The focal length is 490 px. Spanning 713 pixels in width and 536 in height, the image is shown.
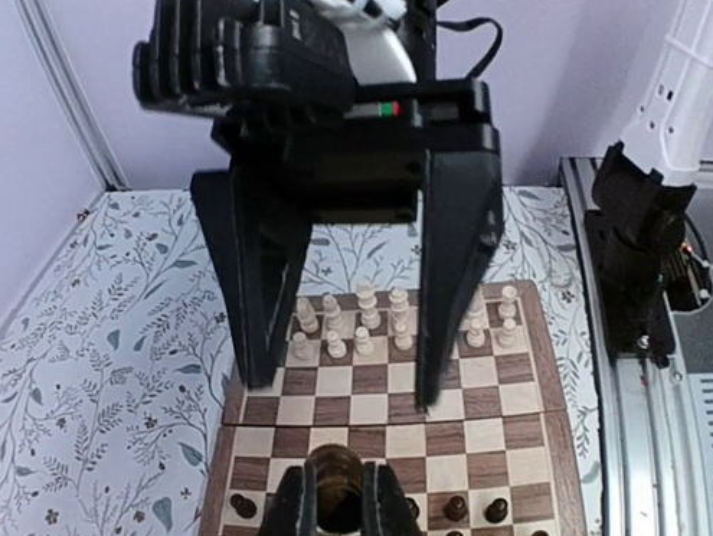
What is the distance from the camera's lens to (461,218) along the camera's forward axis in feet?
0.440

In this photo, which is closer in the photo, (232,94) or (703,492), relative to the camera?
(232,94)

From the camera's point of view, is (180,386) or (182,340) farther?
(182,340)

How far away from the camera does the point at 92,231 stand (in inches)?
26.32

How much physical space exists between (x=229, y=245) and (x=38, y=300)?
58.2 centimetres

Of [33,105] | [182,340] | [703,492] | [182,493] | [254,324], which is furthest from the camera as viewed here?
[33,105]

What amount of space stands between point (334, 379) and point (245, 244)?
278mm

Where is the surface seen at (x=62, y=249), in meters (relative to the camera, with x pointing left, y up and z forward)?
(0.441, 0.022, 0.648)

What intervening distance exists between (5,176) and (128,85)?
0.233 metres

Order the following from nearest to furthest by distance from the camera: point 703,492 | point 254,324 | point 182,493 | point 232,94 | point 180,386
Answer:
point 232,94 < point 254,324 < point 703,492 < point 182,493 < point 180,386

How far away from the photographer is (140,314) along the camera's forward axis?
537 millimetres

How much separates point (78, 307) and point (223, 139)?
0.511 meters

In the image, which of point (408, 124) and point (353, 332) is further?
point (353, 332)

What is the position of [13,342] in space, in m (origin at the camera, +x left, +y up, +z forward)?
(0.445, -0.104, 0.530)

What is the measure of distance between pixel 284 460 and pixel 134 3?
595mm

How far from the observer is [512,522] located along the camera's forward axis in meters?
0.307

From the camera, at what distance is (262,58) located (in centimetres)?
8.1

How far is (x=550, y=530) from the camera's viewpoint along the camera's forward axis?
0.297 meters

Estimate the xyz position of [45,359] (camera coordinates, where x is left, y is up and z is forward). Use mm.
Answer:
(372, -116, 504)

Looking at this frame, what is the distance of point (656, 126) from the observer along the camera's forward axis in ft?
1.064

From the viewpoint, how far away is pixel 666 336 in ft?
1.313

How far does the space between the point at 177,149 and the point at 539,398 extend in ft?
2.071

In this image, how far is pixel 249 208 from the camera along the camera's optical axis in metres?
0.161
